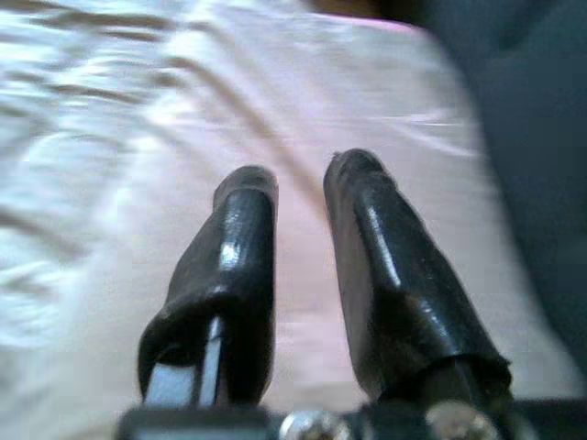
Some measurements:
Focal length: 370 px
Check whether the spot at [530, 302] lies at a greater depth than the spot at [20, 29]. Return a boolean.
False
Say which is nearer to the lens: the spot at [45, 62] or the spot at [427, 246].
The spot at [427, 246].
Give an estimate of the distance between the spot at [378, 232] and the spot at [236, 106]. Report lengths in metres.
0.398 m.
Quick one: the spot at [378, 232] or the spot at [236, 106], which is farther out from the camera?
The spot at [236, 106].
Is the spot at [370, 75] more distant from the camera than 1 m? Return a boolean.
False
